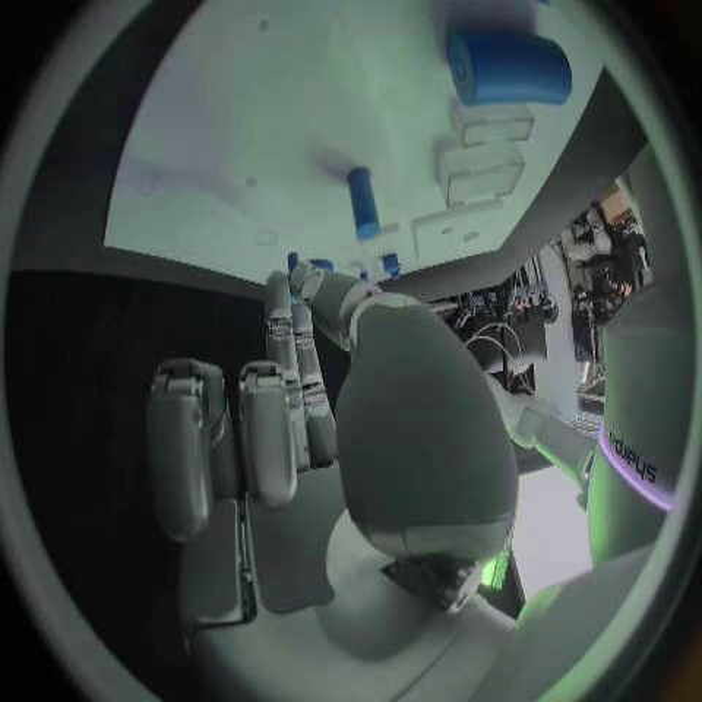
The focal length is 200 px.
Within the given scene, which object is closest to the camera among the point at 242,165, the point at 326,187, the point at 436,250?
the point at 242,165

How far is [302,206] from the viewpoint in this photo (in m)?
0.155

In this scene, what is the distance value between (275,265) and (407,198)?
0.565 ft

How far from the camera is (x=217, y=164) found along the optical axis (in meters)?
0.090

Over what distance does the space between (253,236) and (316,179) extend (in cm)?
8.4

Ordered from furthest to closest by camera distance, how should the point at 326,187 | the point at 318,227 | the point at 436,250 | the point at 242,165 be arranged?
the point at 436,250 → the point at 318,227 → the point at 326,187 → the point at 242,165

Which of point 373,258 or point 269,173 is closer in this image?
point 269,173

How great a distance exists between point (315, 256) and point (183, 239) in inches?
6.15

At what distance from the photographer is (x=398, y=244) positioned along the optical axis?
247 millimetres

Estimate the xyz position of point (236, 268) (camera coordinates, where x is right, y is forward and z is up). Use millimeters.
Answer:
(-139, 218, 83)

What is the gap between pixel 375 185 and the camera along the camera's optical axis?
0.145m

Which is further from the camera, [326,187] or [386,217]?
[386,217]

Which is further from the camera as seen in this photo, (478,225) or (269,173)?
(478,225)

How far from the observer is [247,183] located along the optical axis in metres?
0.114

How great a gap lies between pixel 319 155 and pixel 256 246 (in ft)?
0.373

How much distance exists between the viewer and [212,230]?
0.144 metres

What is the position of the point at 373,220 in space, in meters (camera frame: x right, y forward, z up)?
(0.018, 0.115, 0.067)

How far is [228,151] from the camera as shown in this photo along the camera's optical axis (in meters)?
0.085

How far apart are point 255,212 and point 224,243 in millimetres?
52

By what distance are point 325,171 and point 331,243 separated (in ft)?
0.324

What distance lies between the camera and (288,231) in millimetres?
182

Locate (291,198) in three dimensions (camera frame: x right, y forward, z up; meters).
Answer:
(-0.045, 0.141, 0.101)

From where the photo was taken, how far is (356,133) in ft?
0.319
